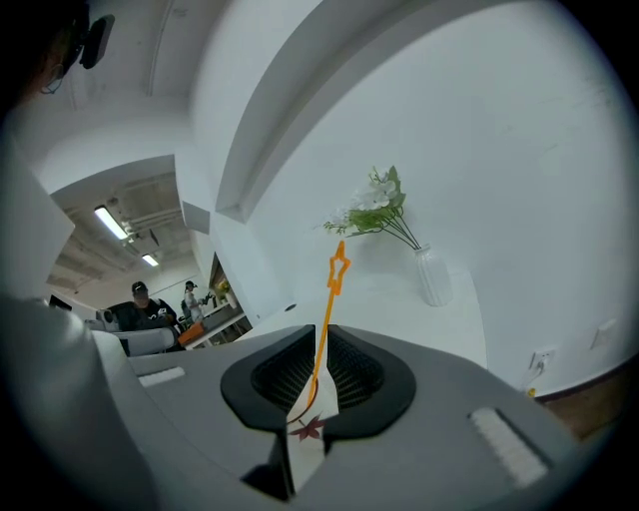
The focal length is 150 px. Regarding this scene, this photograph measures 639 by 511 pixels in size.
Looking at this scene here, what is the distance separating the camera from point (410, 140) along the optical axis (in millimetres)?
264

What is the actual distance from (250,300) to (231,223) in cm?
52.5

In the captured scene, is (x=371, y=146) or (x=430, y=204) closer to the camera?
(x=430, y=204)

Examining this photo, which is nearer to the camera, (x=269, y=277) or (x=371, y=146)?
(x=371, y=146)

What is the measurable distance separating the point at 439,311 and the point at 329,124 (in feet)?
1.813

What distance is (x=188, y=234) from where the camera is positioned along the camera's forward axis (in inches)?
147.66

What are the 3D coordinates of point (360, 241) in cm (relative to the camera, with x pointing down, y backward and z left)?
(-3.3, -44.6, -12.3)

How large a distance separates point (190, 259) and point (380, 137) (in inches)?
264.63

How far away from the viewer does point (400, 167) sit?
30.3 centimetres

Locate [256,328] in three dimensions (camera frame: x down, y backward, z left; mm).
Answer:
(363, -631, 303)

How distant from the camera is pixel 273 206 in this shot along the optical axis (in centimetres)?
67.8

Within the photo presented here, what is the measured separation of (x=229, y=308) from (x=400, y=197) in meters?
2.130

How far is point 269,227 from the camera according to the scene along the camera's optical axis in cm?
76.4

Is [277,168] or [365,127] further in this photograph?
[277,168]

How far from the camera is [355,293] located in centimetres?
52.2

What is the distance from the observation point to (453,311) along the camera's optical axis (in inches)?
8.36

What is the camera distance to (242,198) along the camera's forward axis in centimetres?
87.6
